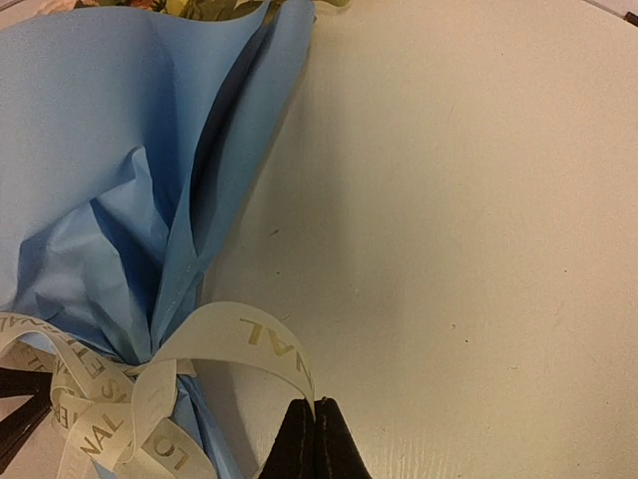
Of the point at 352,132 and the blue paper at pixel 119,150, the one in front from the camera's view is the blue paper at pixel 119,150.
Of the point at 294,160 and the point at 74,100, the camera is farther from the point at 294,160.
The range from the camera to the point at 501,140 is 22.2cm.
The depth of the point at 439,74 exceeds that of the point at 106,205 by 9.8cm.
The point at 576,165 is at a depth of 22.0cm.
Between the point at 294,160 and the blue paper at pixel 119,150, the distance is 11.7cm.
